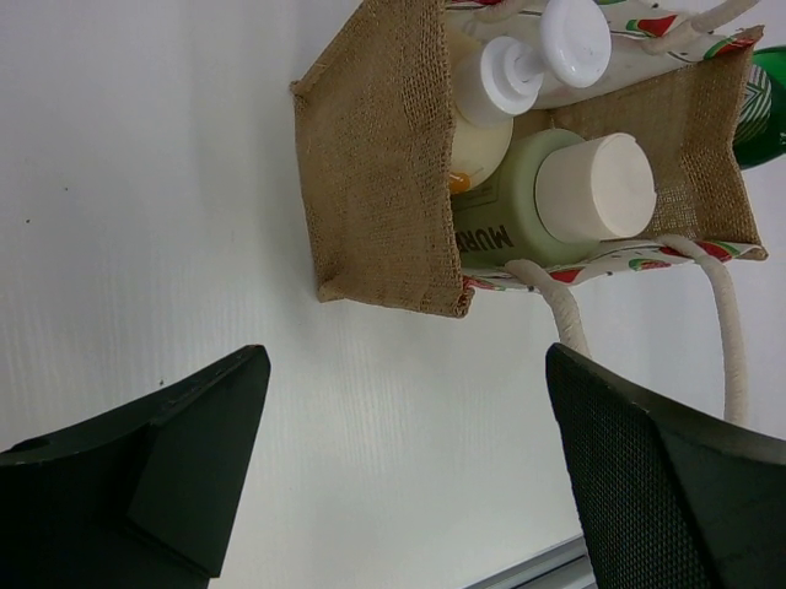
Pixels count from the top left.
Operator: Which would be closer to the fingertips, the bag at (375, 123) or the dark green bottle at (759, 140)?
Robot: The answer is the bag.
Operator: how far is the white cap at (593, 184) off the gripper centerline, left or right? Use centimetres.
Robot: It's 8.2 cm right.
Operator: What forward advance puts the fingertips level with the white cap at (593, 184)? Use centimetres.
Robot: 8.8 cm ahead.
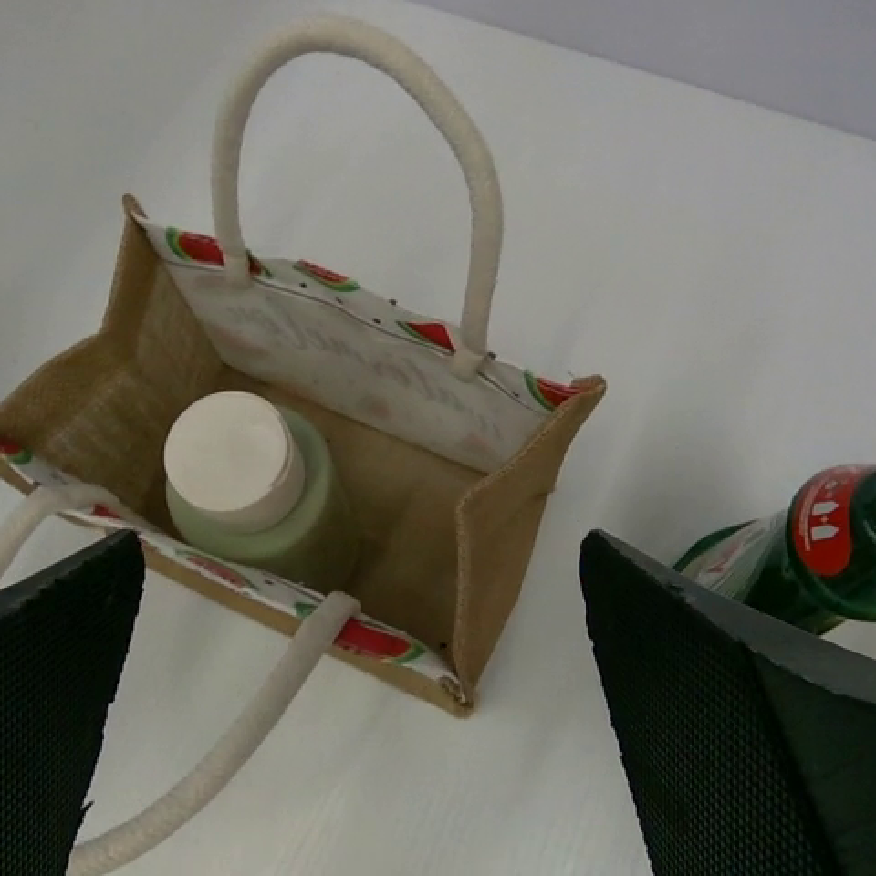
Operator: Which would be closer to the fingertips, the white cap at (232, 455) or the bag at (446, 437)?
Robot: The answer is the white cap.
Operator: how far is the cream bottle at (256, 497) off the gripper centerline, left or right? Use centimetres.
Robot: It's 3.9 cm left.
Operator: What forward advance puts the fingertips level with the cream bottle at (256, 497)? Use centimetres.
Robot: 7.0 cm ahead.
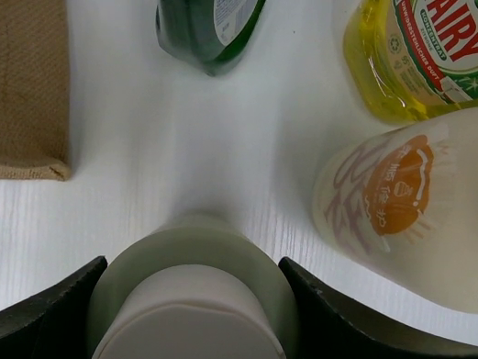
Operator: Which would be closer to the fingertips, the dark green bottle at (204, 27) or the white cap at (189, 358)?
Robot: The answer is the white cap.
